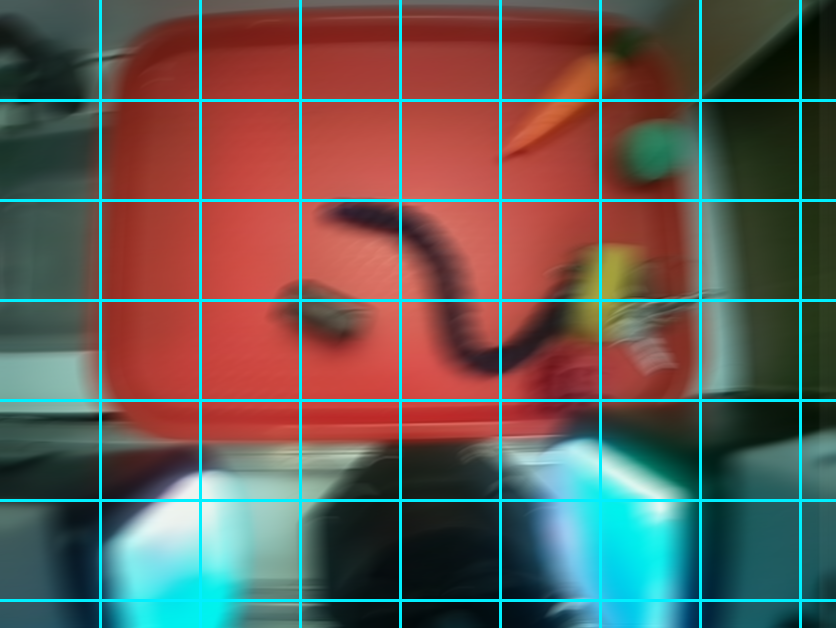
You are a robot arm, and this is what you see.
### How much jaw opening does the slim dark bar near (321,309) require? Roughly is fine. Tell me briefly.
From the image, the width of the slim dark bar near (321,309) is estimated at 0.02m.

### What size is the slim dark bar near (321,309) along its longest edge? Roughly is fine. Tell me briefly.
Measured end to end, the slim dark bar near (321,309) is approximately 0.05m.

